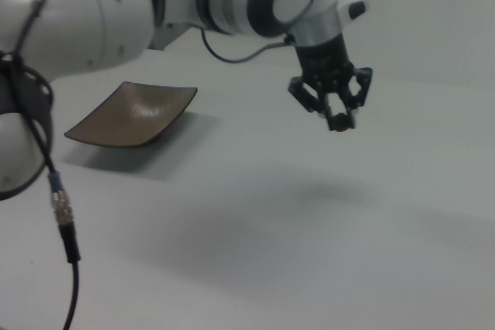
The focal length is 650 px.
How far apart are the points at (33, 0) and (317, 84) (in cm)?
48.6
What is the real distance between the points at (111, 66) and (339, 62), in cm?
38.1
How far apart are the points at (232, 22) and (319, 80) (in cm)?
20.8
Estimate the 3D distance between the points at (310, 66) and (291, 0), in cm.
15.2
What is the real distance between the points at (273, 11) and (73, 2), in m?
0.265
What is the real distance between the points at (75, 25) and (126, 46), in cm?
6.0
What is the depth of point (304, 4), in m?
0.844
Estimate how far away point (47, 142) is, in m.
0.557
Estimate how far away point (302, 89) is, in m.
1.016
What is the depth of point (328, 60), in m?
0.945
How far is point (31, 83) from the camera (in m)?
0.561
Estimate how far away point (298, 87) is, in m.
1.019
